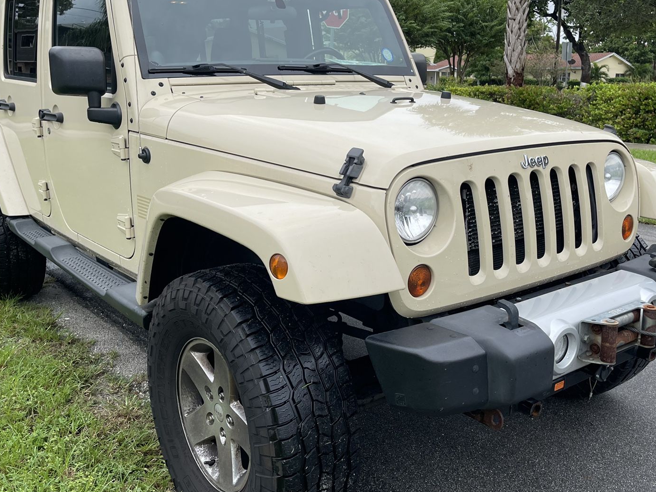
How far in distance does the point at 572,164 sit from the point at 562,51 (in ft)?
68.0

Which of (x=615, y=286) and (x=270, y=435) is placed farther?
(x=615, y=286)

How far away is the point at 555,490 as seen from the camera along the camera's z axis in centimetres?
271

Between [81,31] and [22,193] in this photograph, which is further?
[22,193]

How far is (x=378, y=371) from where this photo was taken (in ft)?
6.76

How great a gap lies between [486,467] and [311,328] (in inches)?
46.2

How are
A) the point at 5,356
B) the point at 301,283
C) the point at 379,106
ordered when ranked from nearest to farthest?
the point at 301,283, the point at 379,106, the point at 5,356

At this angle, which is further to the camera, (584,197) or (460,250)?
(584,197)

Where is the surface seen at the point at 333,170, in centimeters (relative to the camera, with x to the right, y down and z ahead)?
(2, -24, 222)

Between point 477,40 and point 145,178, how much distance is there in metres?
38.1

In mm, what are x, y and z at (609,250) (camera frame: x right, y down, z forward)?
(1090, 19, 2701)

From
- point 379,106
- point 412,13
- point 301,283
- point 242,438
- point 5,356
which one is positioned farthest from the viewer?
point 412,13

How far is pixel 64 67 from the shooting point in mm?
2787

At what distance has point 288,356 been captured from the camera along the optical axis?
208 cm

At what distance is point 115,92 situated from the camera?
10.1ft

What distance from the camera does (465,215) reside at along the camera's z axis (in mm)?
2243

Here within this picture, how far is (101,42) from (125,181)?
2.18 feet

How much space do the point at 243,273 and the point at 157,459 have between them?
974 mm

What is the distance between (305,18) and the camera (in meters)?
3.53

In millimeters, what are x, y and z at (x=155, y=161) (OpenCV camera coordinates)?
(-697, -343, 2863)

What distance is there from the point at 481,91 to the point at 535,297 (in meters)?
14.5

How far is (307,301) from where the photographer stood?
1.88 meters

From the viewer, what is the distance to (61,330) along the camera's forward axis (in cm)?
421
